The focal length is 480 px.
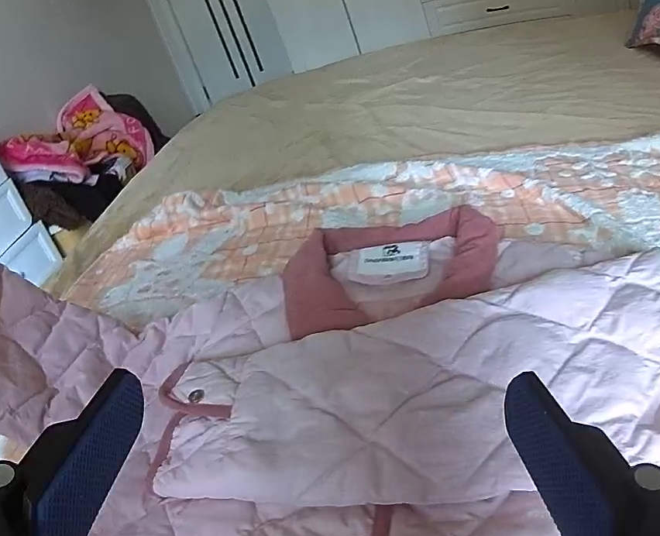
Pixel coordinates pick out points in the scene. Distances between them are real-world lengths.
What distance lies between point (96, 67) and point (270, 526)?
9.158ft

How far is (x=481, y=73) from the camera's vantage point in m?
1.058

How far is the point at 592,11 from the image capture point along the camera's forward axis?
2.015 m

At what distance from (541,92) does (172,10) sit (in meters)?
2.959

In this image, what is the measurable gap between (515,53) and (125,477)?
1.281 meters

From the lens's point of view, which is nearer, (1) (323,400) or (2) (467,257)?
(1) (323,400)

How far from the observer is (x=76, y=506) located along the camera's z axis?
0.074 m

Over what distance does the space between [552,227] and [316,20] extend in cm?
227.7

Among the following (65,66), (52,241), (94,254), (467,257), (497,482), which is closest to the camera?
(497,482)

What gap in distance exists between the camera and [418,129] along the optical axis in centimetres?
86.2

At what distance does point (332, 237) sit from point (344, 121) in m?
0.538

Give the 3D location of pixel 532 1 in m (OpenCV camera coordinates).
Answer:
(1.085, -1.404, 2.071)

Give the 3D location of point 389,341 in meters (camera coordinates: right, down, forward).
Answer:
(0.048, 0.060, 0.379)

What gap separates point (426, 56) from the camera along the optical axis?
1315 millimetres

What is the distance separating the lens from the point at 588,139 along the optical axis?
2.130 feet

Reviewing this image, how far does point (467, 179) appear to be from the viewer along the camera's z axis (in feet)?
2.071

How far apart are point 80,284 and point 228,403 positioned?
506 mm

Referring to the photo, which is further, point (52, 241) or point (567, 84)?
point (52, 241)

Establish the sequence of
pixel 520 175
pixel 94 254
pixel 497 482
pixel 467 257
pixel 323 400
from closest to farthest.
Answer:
pixel 497 482
pixel 323 400
pixel 467 257
pixel 520 175
pixel 94 254

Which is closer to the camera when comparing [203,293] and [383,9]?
[203,293]

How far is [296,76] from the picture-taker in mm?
1579

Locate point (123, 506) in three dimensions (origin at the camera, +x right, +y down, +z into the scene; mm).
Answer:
(-174, 204, 340)

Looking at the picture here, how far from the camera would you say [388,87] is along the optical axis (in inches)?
44.99
